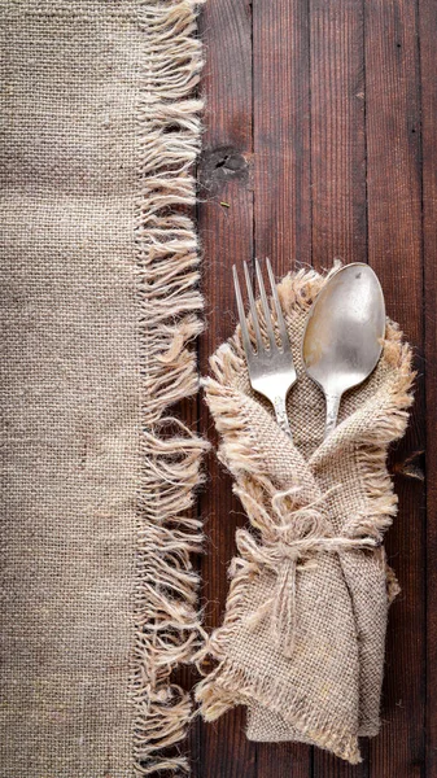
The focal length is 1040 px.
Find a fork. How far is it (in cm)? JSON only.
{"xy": [263, 355], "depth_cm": 55.4}
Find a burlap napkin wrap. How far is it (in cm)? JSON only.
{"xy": [306, 547], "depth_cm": 53.2}
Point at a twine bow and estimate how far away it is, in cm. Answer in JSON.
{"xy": [289, 554], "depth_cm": 53.3}
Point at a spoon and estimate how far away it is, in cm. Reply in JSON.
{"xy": [344, 333], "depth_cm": 55.5}
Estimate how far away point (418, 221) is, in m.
0.584
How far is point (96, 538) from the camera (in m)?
0.565
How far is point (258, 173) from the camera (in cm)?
58.3
